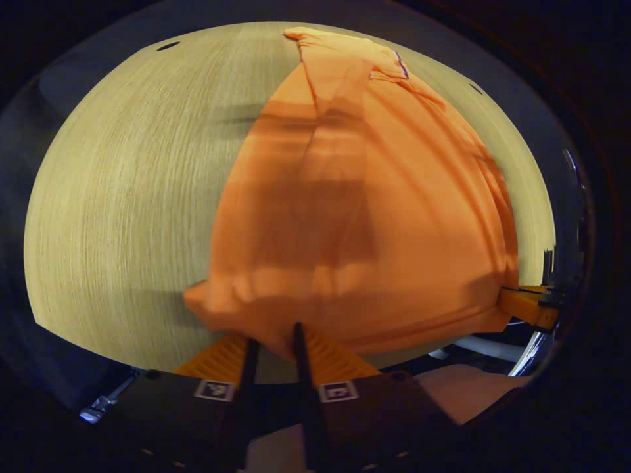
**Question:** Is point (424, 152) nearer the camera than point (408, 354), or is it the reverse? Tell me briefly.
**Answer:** Point (408, 354) is closer to the camera.

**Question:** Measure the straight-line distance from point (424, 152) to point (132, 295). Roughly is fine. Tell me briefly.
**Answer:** ~31 cm

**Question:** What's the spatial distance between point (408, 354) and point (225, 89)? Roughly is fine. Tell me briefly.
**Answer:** About 35 cm.

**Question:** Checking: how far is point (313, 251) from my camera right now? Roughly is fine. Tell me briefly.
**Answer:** Somewhere near 15 cm.

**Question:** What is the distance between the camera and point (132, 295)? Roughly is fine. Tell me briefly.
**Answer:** The camera is 12 cm from point (132, 295).

